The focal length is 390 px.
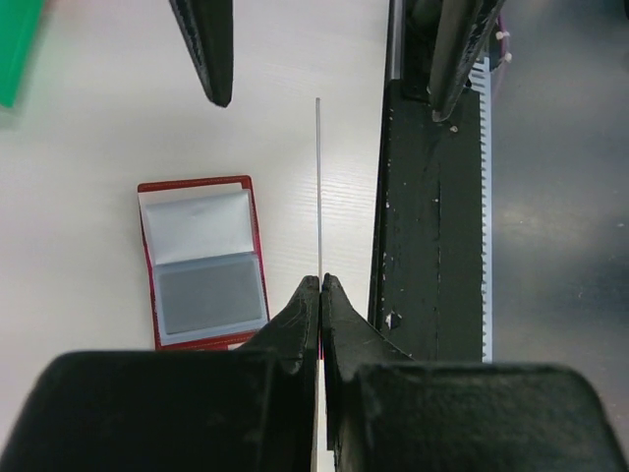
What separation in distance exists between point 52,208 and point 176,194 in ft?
0.367

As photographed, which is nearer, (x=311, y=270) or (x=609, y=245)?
(x=311, y=270)

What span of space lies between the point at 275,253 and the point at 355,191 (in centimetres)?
10.9

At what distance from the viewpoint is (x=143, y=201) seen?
33.6 cm

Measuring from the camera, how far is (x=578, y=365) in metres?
0.434

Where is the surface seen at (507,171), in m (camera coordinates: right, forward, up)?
(0.226, 0.458, 0.078)

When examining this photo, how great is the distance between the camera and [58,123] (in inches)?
13.96

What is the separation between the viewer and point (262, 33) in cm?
41.6

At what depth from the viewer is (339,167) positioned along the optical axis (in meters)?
0.412

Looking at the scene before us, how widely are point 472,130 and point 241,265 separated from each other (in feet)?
1.022

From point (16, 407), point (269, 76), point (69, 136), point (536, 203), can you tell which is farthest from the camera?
point (536, 203)

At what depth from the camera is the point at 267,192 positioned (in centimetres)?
38.9

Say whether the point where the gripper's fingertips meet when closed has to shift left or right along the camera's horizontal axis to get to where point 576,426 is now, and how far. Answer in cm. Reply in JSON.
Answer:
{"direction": "right", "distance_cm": 1.9}

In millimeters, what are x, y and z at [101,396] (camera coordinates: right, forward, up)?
(-18, 32, -13)

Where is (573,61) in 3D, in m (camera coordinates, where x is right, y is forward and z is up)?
(0.343, 0.512, 0.236)

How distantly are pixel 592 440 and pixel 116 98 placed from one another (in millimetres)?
432

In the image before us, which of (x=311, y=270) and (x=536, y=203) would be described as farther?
(x=536, y=203)

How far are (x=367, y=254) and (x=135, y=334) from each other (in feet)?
0.768

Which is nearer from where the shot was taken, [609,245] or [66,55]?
[66,55]

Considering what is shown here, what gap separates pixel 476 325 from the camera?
1.355 ft

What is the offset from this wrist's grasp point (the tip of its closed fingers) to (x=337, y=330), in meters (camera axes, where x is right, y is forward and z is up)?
(0.003, -0.058, -0.003)

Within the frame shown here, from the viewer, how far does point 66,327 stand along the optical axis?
0.330m

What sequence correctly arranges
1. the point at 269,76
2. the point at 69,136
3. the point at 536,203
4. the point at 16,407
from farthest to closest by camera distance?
the point at 536,203
the point at 269,76
the point at 69,136
the point at 16,407

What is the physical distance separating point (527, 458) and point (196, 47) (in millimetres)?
117

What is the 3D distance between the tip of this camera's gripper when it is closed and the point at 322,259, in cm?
24.1

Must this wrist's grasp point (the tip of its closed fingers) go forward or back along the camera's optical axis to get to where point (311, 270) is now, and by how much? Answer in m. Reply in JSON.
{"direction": "forward", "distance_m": 0.237}

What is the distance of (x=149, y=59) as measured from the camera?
0.384 metres
